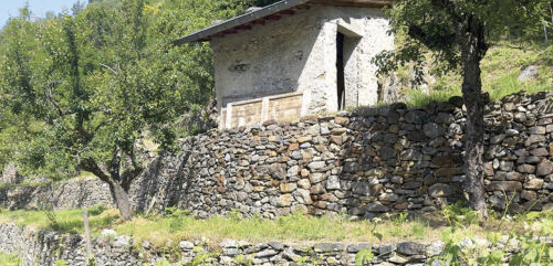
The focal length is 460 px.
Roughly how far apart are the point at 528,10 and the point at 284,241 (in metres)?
5.18

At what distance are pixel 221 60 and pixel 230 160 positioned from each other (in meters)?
4.41

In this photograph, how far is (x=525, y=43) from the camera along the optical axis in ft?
47.8

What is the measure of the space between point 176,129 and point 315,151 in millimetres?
5291

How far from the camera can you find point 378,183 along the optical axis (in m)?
8.64

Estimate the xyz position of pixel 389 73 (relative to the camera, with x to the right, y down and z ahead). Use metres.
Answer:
(3.40, -1.79, 13.84)

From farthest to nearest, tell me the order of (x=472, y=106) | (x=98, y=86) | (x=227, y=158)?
1. (x=98, y=86)
2. (x=227, y=158)
3. (x=472, y=106)

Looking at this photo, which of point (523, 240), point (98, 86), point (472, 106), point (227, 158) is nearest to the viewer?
point (523, 240)

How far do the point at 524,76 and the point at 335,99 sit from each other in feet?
15.6

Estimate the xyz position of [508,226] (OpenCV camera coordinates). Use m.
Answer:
(3.33, 1.35, 6.65)

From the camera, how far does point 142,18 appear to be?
21.9 meters

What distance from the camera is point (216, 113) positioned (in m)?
19.9

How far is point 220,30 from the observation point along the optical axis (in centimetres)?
1300

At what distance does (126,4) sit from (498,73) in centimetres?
3094

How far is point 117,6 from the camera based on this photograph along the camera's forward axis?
218 feet

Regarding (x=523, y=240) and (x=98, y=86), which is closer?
(x=523, y=240)

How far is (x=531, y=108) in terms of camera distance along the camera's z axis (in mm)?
7103

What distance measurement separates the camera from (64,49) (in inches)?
561

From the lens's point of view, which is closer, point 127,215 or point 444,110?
point 444,110

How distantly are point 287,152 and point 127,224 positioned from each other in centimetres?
529

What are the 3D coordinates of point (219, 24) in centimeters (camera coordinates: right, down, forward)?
(-159, -303, 1289)

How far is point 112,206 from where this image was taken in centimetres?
1949

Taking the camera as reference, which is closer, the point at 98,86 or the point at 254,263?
the point at 254,263
